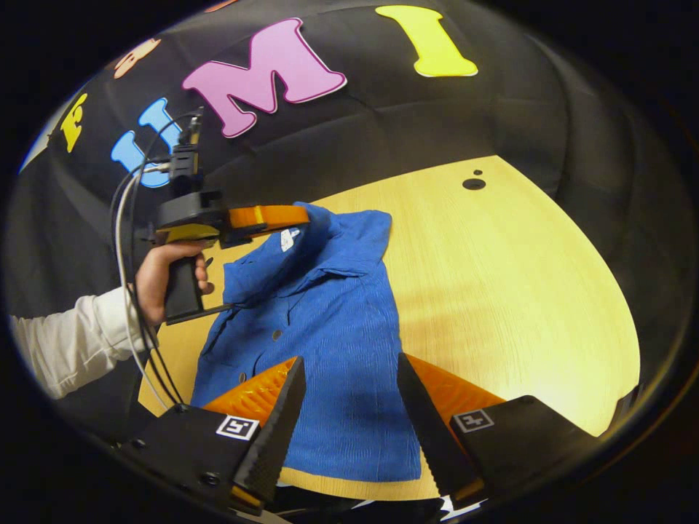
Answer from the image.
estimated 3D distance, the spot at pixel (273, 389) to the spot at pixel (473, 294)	27.3 cm.
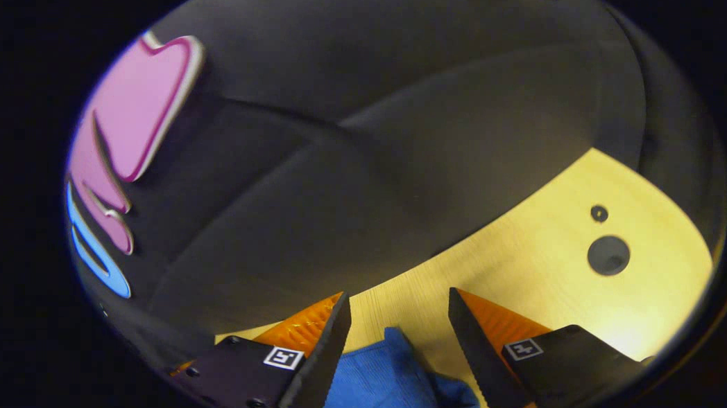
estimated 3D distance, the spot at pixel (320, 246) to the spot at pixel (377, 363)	17.7 cm.
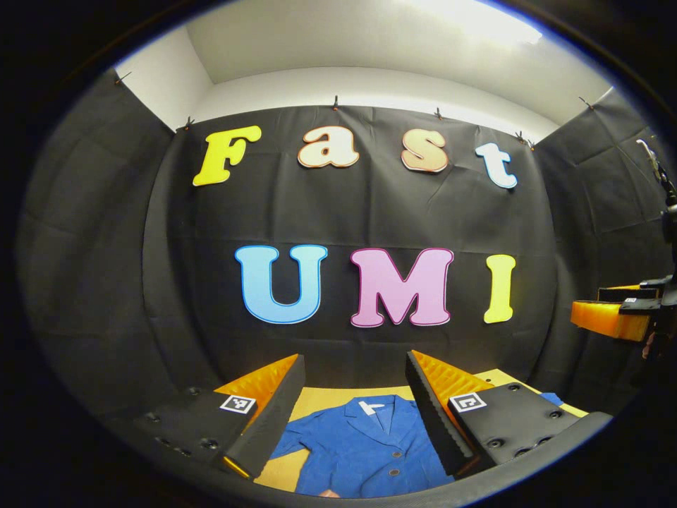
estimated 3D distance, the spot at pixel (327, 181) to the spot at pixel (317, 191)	5.8 cm.
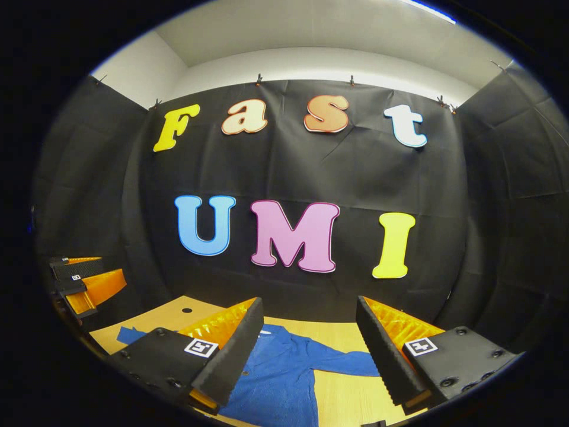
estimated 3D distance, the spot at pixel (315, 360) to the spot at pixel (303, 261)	44.8 cm.
